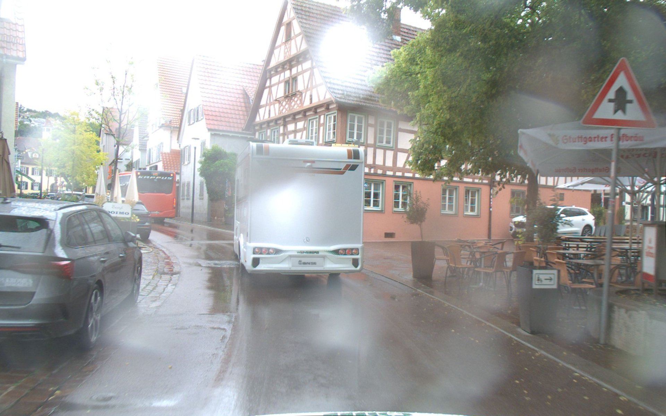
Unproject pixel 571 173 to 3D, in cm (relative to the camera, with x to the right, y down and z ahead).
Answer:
(478, -61, 1149)

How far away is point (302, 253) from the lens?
33.3 ft

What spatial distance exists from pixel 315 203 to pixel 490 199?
1854cm

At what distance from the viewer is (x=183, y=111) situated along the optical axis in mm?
42183

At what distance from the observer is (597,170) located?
11.3m

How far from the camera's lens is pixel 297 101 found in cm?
2597

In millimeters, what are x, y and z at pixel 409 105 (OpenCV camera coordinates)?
(2065, -2753, 16360)

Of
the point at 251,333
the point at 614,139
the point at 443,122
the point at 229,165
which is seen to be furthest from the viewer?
the point at 229,165

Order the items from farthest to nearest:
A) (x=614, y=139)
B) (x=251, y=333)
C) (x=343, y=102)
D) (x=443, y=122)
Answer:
(x=343, y=102) → (x=443, y=122) → (x=251, y=333) → (x=614, y=139)

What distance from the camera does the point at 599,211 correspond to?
1230 inches

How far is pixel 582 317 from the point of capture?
7861 mm

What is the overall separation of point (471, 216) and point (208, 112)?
775 inches

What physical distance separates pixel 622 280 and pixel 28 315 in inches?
321

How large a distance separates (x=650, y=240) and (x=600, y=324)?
160 centimetres

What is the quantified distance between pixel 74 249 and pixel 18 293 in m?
0.67

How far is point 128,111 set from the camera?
18.0 m

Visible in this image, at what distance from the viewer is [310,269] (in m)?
10.2

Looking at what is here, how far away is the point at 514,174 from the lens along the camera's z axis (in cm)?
1464

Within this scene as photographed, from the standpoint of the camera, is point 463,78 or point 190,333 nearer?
point 190,333

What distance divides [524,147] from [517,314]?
7.90ft

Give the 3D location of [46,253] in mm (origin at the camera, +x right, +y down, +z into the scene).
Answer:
(-2578, 408, 4944)

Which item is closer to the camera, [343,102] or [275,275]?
[275,275]
